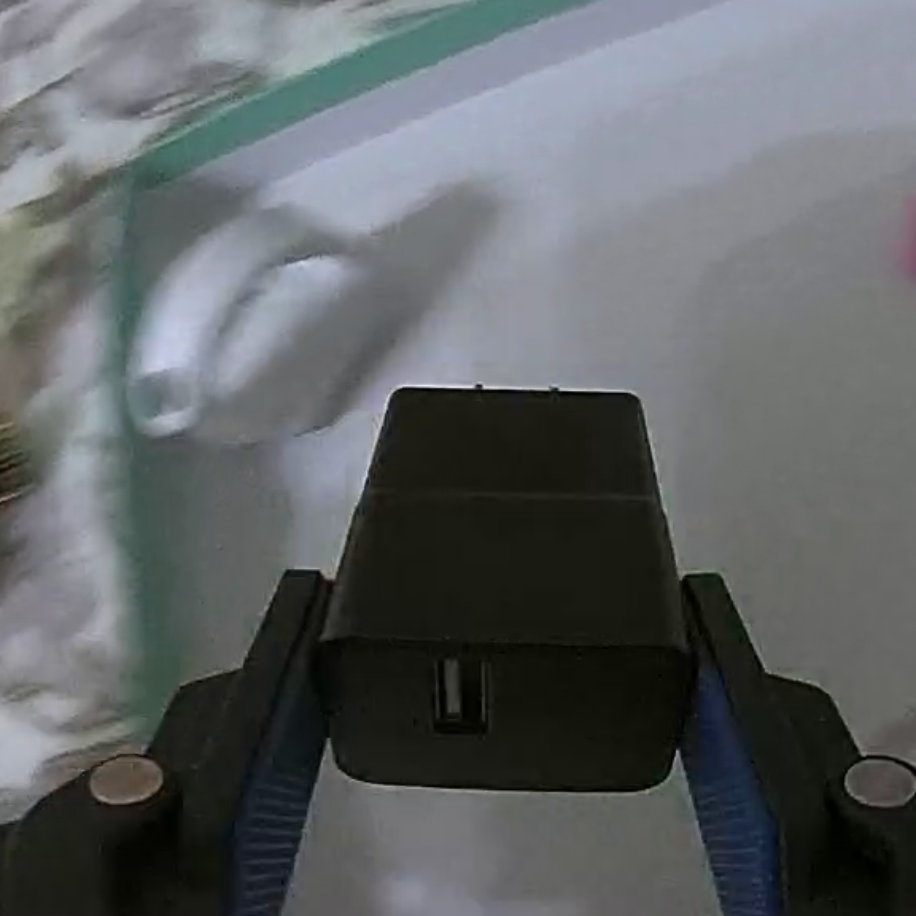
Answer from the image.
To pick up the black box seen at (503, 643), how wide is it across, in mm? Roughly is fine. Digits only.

37

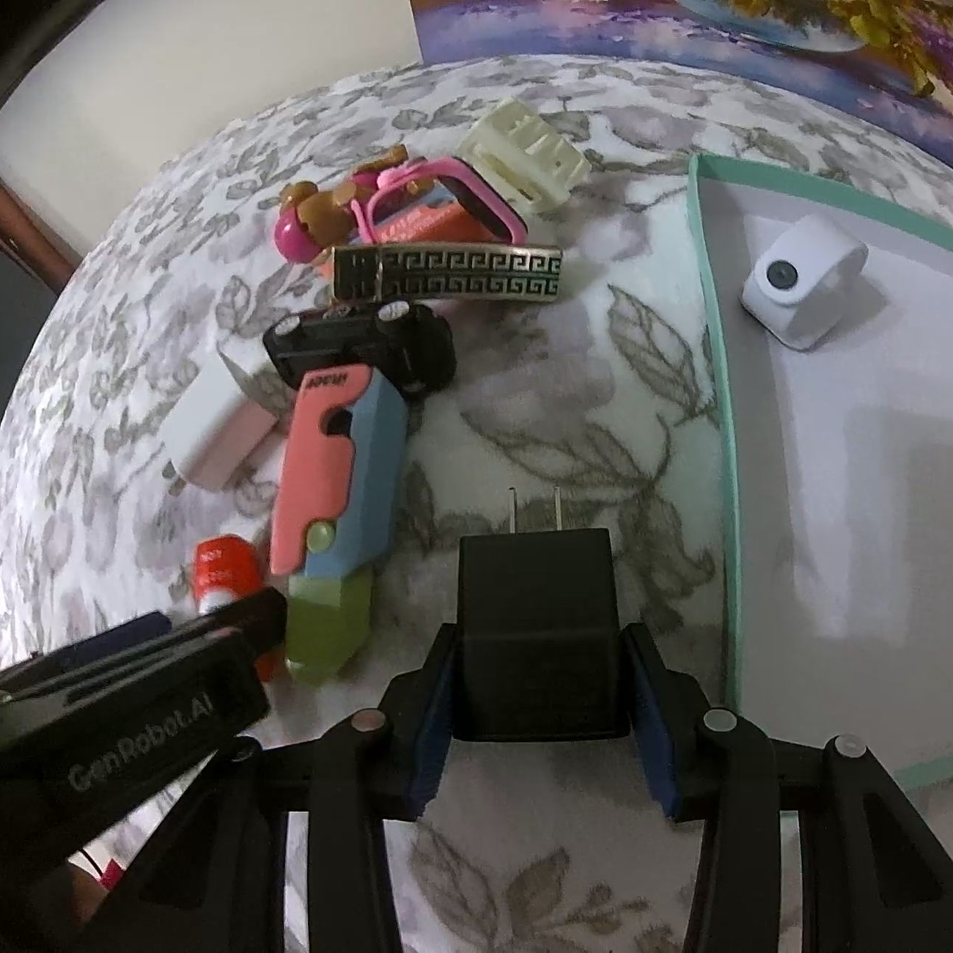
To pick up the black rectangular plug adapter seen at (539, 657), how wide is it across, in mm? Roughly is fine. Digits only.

37

